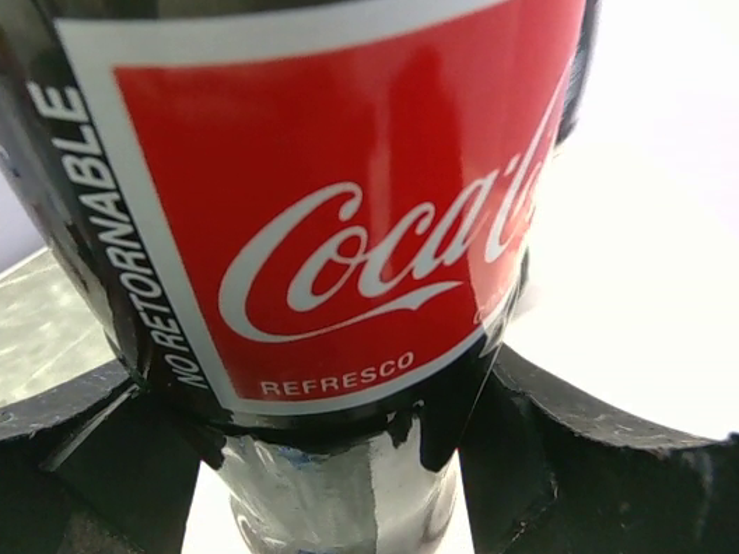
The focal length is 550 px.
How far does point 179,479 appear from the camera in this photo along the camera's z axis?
4.58 inches

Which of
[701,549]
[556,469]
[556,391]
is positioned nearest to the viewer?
[701,549]

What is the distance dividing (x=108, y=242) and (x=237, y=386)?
0.028 metres

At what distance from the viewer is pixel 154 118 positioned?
0.051 metres

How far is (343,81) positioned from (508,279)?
0.047 m

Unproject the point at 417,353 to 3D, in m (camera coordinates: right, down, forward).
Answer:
(0.007, 0.011, 0.082)

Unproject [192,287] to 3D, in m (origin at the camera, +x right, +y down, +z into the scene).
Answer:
(-0.021, 0.001, 0.065)

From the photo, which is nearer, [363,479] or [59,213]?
[59,213]

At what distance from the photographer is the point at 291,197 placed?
58mm

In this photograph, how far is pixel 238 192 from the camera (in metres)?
0.057

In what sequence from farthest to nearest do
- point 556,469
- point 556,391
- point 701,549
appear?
point 556,391 → point 556,469 → point 701,549

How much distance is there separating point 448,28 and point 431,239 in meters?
0.025

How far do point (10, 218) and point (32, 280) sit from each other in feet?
0.356

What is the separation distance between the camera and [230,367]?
0.247 feet

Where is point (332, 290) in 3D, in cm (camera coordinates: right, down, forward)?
(-0.5, 0.2, 6.8)

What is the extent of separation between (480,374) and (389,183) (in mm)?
50

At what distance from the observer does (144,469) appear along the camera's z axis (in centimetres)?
9.7

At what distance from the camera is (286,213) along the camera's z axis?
0.196ft

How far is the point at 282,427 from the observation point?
8.7cm

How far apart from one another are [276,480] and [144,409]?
0.027m

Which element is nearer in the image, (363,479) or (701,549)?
(701,549)

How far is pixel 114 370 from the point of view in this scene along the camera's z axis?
9.9 cm

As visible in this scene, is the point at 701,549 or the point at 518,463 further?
the point at 518,463
